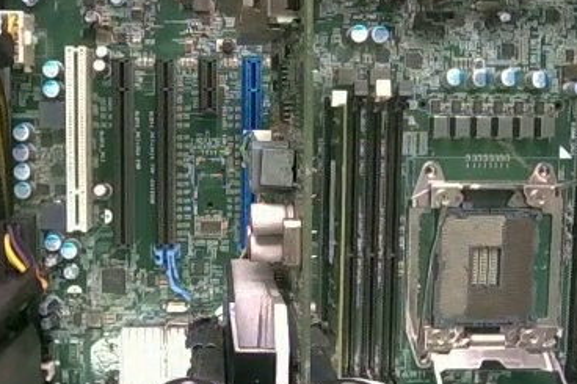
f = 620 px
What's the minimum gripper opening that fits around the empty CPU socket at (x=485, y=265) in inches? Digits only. 2.0
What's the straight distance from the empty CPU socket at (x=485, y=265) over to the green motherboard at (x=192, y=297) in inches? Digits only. 5.7
